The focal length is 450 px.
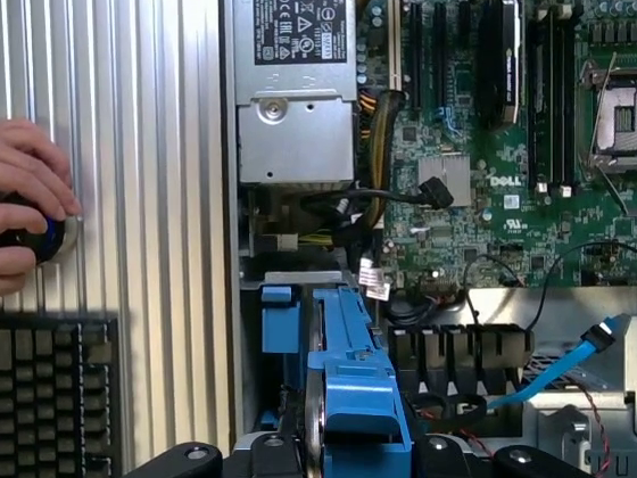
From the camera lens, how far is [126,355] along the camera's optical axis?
1.392 ft

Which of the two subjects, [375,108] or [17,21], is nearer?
[375,108]

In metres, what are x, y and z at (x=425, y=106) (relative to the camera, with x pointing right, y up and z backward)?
(0.093, 0.115, -0.390)

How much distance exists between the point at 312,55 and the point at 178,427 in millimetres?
362

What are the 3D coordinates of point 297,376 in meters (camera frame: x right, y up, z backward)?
(-0.013, -0.088, -0.286)

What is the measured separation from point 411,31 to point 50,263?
0.393m

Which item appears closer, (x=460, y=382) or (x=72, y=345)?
(x=460, y=382)

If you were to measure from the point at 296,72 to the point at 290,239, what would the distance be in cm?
11.5

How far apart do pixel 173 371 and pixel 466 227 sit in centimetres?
30.4

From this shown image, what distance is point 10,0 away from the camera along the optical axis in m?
0.412

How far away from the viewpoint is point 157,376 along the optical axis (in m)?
0.425

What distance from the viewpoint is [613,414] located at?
0.316 metres

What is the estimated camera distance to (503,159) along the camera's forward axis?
0.391 meters

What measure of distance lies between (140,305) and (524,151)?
37.8 cm

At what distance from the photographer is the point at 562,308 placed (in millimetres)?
408

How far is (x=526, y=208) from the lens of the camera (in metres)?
0.393

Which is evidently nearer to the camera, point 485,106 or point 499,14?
point 499,14

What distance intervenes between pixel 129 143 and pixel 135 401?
0.809 feet

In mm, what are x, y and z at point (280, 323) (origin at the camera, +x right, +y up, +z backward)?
(-22, -49, -260)

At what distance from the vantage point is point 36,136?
1.261ft

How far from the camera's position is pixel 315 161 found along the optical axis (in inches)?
9.72

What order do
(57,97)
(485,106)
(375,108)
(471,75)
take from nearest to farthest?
1. (375,108)
2. (485,106)
3. (471,75)
4. (57,97)

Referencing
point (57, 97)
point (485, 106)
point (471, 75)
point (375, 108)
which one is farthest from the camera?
point (57, 97)
